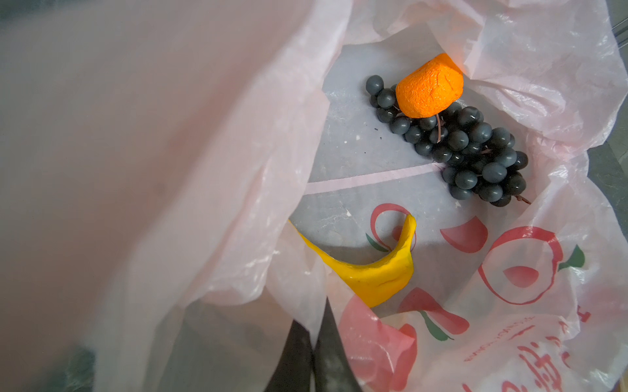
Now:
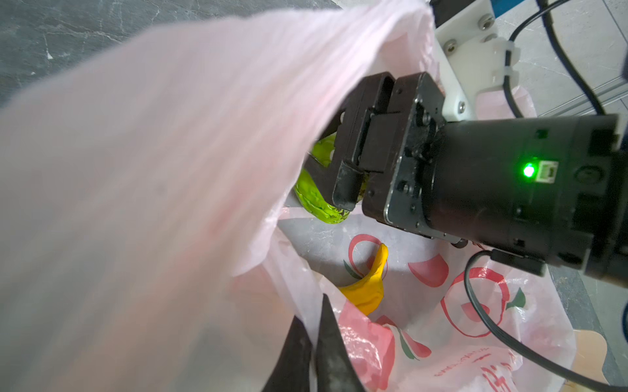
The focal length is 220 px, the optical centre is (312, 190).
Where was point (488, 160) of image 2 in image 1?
moved
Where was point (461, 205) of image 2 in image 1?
moved
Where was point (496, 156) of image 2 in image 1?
moved
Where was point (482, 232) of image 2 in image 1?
moved
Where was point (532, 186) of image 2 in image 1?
moved
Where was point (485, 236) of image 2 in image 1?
moved
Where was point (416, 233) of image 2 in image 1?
moved
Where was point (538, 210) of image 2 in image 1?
moved
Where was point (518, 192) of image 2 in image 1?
moved
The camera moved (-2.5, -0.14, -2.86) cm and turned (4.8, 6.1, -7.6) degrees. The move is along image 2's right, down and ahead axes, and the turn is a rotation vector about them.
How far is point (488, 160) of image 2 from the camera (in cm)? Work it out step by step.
In image 1: it moved, so can't triangulate
Estimated depth ~ 9.8 cm
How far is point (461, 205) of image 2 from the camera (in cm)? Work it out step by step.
In image 1: it moved, so can't triangulate
Estimated depth ~ 10.6 cm
